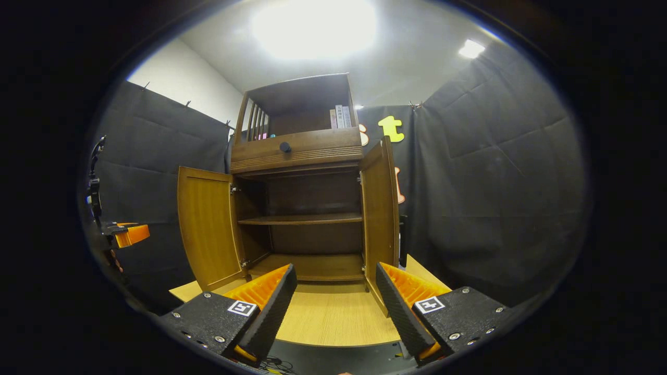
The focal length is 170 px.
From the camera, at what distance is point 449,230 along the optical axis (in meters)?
0.756

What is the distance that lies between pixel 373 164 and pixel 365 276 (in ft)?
1.448

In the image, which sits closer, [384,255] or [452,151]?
[384,255]

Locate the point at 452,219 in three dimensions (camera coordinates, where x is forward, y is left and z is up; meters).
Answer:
(0.743, -0.650, -0.172)

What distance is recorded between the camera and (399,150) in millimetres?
1216

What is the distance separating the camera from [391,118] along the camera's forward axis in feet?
4.120

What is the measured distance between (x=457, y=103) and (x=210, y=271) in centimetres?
144.2

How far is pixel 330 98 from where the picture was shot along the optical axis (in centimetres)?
79.6

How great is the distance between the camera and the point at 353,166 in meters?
0.572

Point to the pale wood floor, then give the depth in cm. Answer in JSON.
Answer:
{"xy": [333, 317], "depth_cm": 38.0}

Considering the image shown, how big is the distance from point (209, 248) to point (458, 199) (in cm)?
112.9

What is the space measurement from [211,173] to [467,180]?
1102mm

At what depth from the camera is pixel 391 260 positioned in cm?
29.1

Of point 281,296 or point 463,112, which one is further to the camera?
point 463,112

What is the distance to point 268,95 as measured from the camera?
71.4cm

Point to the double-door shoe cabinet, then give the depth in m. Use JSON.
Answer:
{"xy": [307, 208], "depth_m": 0.840}

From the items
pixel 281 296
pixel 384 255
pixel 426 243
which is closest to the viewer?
pixel 281 296

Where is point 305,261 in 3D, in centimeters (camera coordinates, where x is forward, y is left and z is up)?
(74.0, 14.2, -38.9)

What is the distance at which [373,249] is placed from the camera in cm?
43.7
